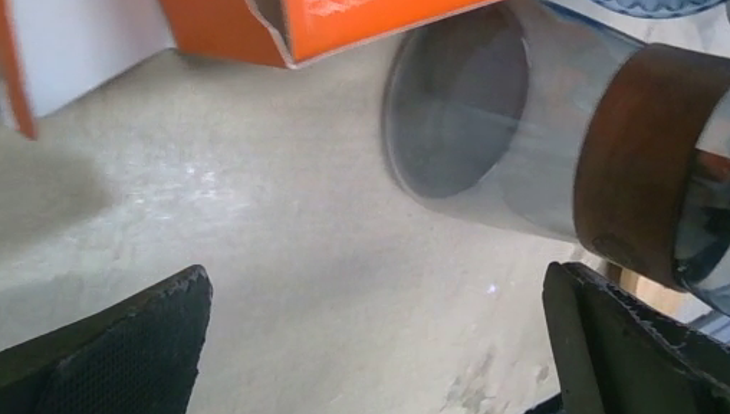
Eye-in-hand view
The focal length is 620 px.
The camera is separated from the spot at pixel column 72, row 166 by 156 mm.
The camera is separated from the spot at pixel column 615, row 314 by 105 mm.
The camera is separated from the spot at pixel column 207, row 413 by 214 mm.
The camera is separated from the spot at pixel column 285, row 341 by 226 mm.
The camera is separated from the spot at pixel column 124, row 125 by 161 mm.
